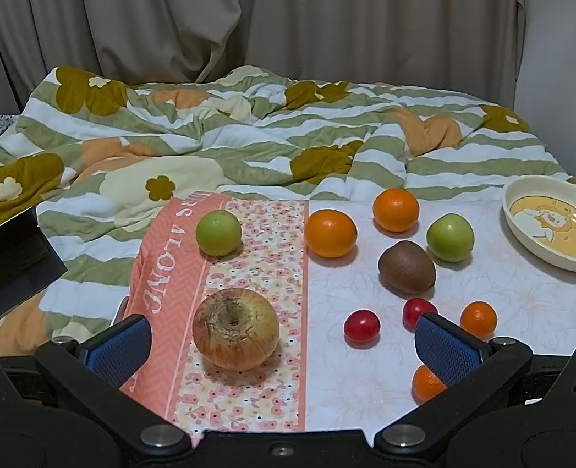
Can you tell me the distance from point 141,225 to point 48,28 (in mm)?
1105

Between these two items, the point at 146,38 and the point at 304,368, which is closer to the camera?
the point at 304,368

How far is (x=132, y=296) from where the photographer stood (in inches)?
14.86

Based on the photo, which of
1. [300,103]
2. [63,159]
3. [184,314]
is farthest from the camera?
[300,103]

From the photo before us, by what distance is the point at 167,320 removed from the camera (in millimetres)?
391

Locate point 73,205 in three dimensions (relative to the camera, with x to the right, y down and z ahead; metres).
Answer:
(-0.482, -0.062, 0.838)

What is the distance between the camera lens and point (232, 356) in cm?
31.3

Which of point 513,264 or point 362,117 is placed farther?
point 362,117

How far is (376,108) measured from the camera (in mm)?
1195

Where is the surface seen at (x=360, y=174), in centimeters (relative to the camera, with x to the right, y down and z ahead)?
(15.1, -12.3, 84.6)

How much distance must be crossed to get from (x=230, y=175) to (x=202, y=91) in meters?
0.507

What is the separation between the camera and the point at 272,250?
18.65 inches

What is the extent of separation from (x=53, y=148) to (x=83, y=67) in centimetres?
60.1

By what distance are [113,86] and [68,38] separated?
1.661 feet

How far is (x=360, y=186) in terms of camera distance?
32.32 inches

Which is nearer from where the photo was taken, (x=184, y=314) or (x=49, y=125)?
(x=184, y=314)

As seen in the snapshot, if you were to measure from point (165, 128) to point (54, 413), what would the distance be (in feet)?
3.624

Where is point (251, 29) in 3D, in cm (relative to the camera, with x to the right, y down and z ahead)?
(-13.6, -76.0, 139.7)

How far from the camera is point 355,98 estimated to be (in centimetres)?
127.7

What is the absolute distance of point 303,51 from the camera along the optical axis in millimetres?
1515

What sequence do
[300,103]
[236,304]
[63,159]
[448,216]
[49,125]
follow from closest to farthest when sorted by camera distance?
1. [236,304]
2. [448,216]
3. [63,159]
4. [49,125]
5. [300,103]

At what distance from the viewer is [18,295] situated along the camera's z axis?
0.671 metres

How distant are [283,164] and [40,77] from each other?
1.206m
